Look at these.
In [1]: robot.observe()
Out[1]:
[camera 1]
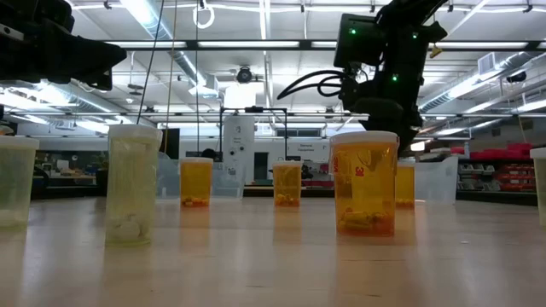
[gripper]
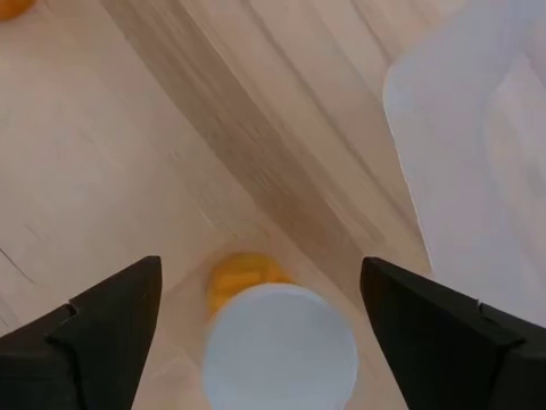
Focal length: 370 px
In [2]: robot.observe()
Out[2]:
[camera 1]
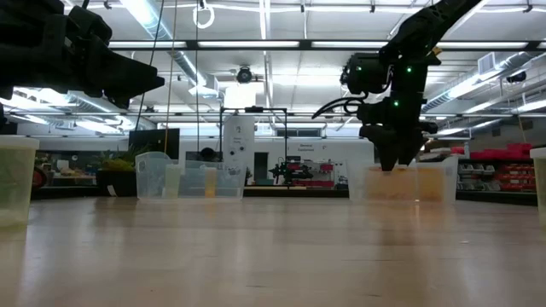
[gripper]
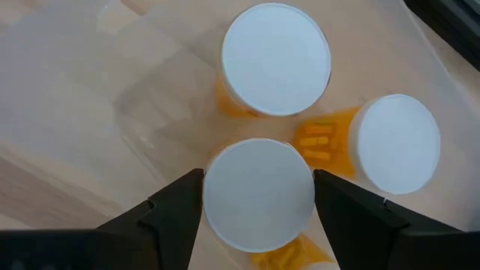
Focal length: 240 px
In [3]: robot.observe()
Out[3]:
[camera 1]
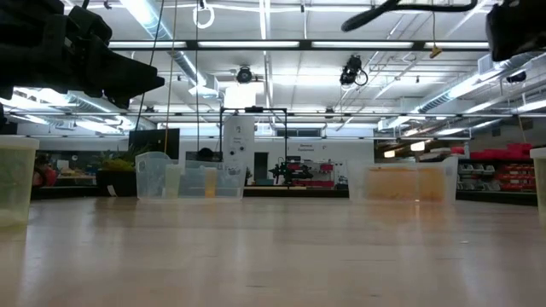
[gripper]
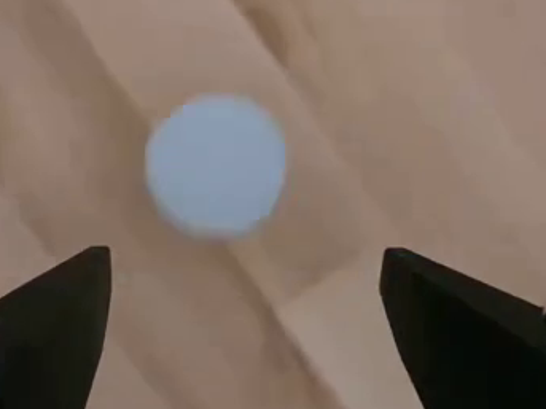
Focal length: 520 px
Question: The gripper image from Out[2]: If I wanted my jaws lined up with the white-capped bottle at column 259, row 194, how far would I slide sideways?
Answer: Left 0.002 meters

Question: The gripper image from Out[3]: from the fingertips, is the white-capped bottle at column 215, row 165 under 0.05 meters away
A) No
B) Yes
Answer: B) Yes

